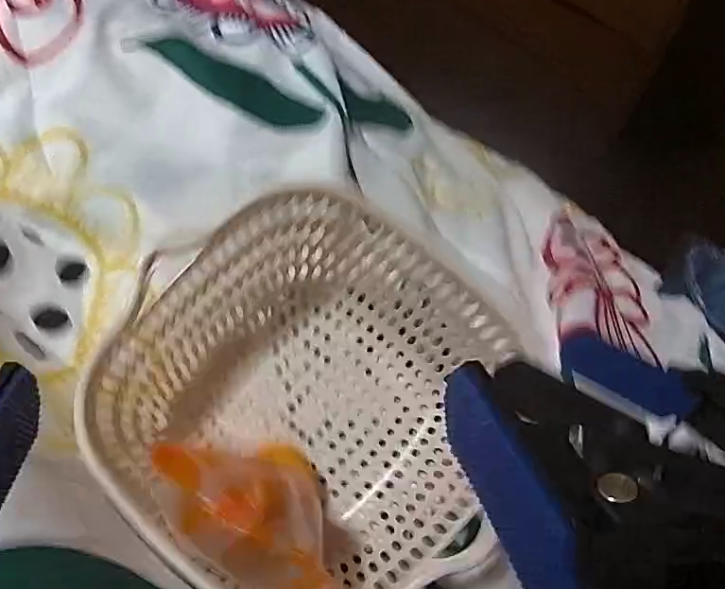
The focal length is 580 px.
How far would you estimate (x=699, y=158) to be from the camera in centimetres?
179.5

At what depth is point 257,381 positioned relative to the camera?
0.29 meters

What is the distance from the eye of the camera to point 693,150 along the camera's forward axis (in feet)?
5.92

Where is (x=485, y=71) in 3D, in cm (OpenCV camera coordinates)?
(42.1, -69.9, 176.4)

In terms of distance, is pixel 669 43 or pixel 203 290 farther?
pixel 669 43

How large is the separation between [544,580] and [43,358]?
0.25 m

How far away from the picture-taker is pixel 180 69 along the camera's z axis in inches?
14.41

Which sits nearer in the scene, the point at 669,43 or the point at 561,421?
the point at 561,421

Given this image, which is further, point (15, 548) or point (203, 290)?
point (203, 290)

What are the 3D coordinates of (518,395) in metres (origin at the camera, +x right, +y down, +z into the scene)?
(0.050, 0.032, 0.177)

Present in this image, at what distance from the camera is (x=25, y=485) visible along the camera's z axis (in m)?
0.16

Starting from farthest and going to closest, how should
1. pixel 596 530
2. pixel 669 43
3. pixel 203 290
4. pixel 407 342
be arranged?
pixel 669 43, pixel 407 342, pixel 203 290, pixel 596 530

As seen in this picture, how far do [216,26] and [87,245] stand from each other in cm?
26.8

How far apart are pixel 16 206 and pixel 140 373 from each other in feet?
0.48

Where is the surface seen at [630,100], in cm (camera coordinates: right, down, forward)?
(80.3, -51.8, 149.8)

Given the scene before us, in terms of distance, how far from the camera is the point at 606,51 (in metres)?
1.48

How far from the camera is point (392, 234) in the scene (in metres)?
0.27

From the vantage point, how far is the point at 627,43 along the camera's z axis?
55.64 inches

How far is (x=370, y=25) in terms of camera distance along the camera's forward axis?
197.4 centimetres

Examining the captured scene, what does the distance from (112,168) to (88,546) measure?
0.759ft

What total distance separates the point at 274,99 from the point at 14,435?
0.34 m

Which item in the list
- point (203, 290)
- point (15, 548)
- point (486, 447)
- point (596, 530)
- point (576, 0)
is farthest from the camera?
point (576, 0)

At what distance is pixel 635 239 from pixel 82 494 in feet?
4.96
